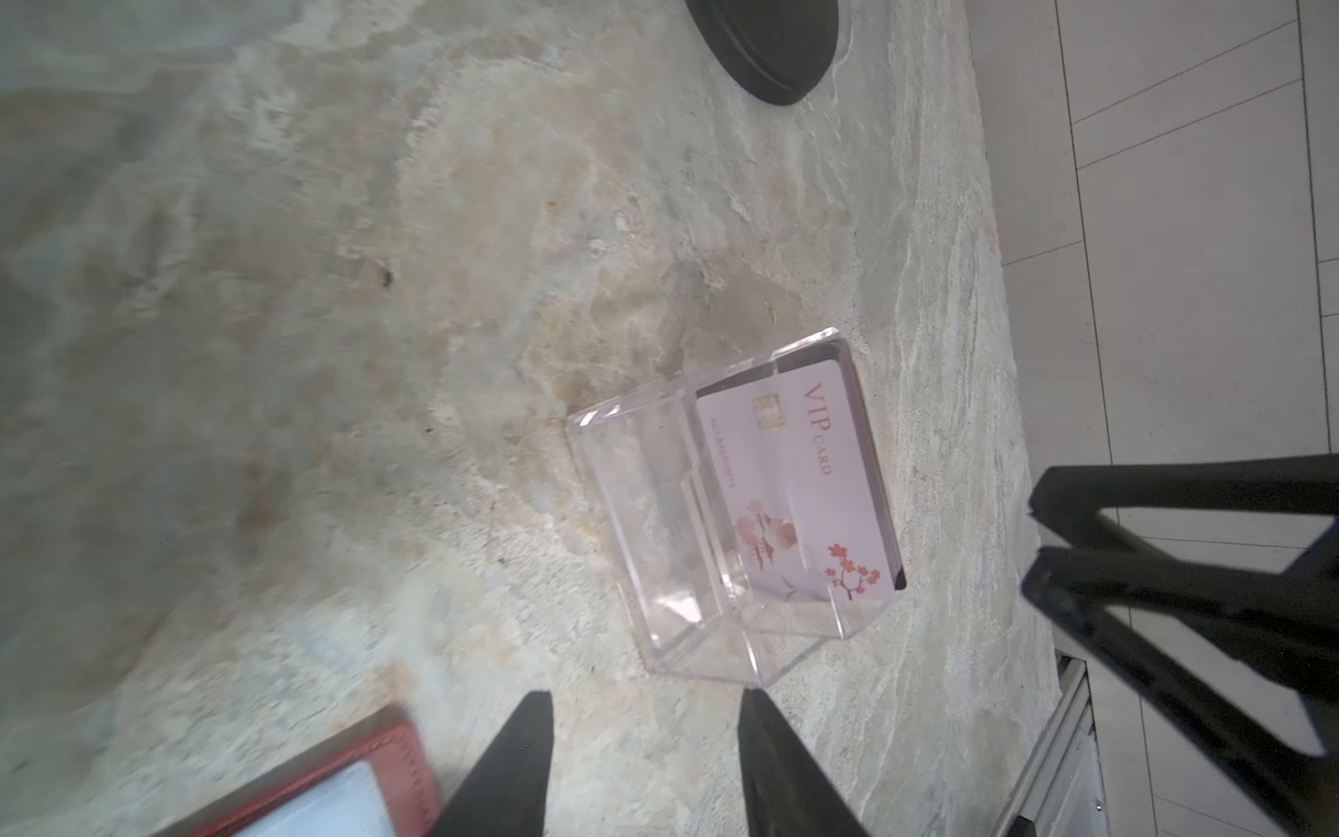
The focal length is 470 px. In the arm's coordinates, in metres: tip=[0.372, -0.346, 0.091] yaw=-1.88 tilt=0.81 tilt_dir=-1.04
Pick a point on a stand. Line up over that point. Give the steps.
Stand: at (651, 520)
Where the gripper would land: (509, 624)
Offset right in the picture ≈ 0.058 m
Offset up in the picture ≈ 0.030 m
Picture right, in the arm's axes = (cos(yaw), sin(yaw)) = (cos(-1.88), sin(-1.88)) = (-0.304, -0.953)
Picture up, in the arm's axes = (-sin(yaw), cos(yaw)) = (0.953, -0.304)
Move = offset right · picture right + offset up · picture up = 0.058 · (-0.304, -0.953) + 0.030 · (0.953, -0.304) = (0.011, -0.064) m
New position = tip + move = (0.372, -0.346) + (0.011, -0.064) = (0.383, -0.410) m
Distance to move = √(0.011² + (-0.064)²) = 0.065 m
Lined up before the move (within 0.02 m)? 0.065 ≥ 0.02, so no
